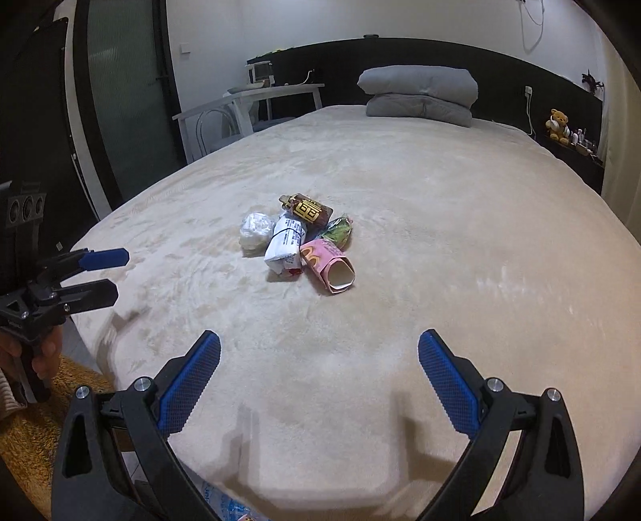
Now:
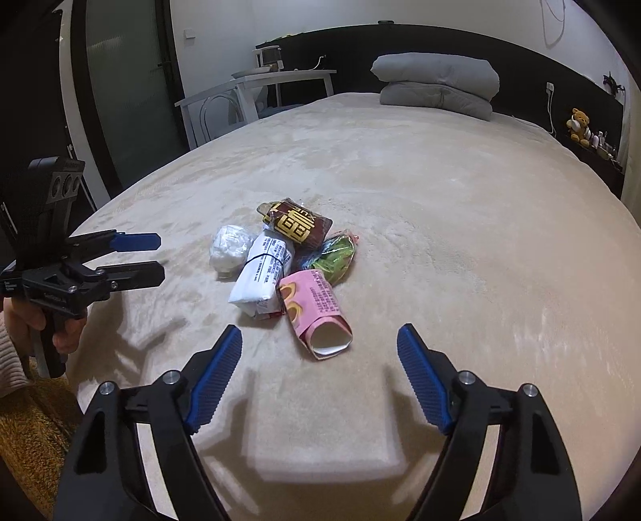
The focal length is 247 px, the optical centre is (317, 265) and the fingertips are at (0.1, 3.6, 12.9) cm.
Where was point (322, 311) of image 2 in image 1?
[334, 255]
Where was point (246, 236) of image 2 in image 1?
[269, 220]
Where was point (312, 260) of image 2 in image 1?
[321, 234]
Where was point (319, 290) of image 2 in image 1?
[330, 247]
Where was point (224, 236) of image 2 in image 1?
[252, 220]
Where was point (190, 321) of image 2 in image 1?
[227, 284]
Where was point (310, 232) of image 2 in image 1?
[319, 214]
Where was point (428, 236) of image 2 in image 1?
[406, 219]
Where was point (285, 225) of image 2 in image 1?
[301, 209]
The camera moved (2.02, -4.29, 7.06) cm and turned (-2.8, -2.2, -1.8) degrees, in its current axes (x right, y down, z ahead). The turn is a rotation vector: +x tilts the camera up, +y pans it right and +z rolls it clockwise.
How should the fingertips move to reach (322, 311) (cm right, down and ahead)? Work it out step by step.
Same point in image 1: (334, 255)
Lens distortion: small
With the camera's turn undone = (334, 255) rotated by (2.8, 2.2, 1.8) degrees = (344, 244)
Shift in y = 244 - 311 = -67 px
Pixels from centre = 244 - 265 = -21 px
Depth = (focal length * move down - pixels from centre * move ahead) / shift = (247 * (-4.29) - (-21) * 7.06) / (-67) = (-1059.63 - (-148.26)) / (-67) = -911.37 / (-67) = 13.6 cm
Right of the camera = (x - centre x) * depth / focal length = (322 - 317) * 13.6 / 247 = 0.3 cm
Down from the camera = (y - centre y) * depth / focal length = (311 - 265) * 13.6 / 247 = 2.5 cm
From the fingertips = (right, down, depth) - fingertips = (0.3, 2.5, 13.6) - (0.1, 3.6, 12.9) = (0.2, -1.1, 0.7) cm
Would the fingertips close on that exact spot? maybe
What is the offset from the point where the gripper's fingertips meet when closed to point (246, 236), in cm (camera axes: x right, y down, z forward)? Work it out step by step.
Same point in image 1: (269, 220)
Lens distortion: small
With the camera's turn undone = (269, 220) rotated by (2.8, 2.2, 1.8) degrees = (280, 206)
Shift in x = 280 - 246 = 34 px
Pixels from centre = 280 - 317 = -37 px
Depth = (focal length * move right - pixels from centre * move ahead) / shift = (247 * 2.02 - (-37) * 7.06) / 34 = (498.94 - (-261.22)) / 34 = 760.16 / 34 = 22.4 cm
Right of the camera: about -6.6 cm
Down from the camera: about -2.8 cm
From the fingertips = (right, down, depth) - fingertips = (-6.6, -2.8, 22.4) - (0.1, 3.6, 12.9) = (-6.7, -6.4, 9.5) cm
Would the fingertips close on that exact spot? no
